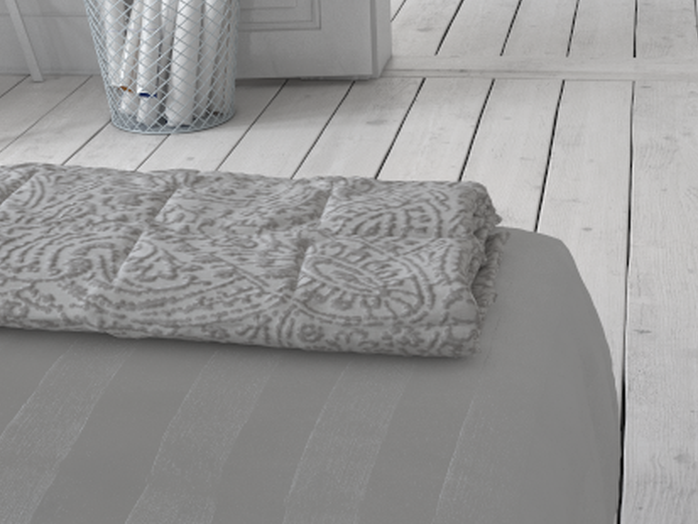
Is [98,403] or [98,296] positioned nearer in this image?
[98,403]

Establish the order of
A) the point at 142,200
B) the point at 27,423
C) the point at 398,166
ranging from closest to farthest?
the point at 27,423 < the point at 142,200 < the point at 398,166

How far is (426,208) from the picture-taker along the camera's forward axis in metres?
1.28

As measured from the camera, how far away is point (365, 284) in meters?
1.15

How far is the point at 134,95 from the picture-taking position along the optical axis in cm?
348

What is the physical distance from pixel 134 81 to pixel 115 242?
2211 millimetres

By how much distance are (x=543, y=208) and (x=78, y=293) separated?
6.06 feet

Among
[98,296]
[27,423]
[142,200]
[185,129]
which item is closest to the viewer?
[27,423]

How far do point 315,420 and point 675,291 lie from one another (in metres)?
1.58

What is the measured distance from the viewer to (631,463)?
79.7 inches

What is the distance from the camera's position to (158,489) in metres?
0.99

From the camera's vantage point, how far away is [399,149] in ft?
10.8

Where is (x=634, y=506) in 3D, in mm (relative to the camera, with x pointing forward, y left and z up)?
(1928, -369, -315)

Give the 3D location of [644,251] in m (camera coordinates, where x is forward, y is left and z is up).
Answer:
(2.70, -0.54, 0.02)

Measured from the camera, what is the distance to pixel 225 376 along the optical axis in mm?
1129

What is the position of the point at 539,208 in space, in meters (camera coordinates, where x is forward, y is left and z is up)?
(2.97, -0.38, 0.11)

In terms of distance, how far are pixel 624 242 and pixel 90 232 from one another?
1.65m

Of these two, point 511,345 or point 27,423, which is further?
point 511,345

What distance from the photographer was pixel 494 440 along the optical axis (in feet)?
3.45

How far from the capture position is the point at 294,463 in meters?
1.01

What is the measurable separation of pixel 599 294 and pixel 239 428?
157cm

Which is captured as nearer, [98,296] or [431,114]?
[98,296]

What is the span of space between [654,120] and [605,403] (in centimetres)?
224
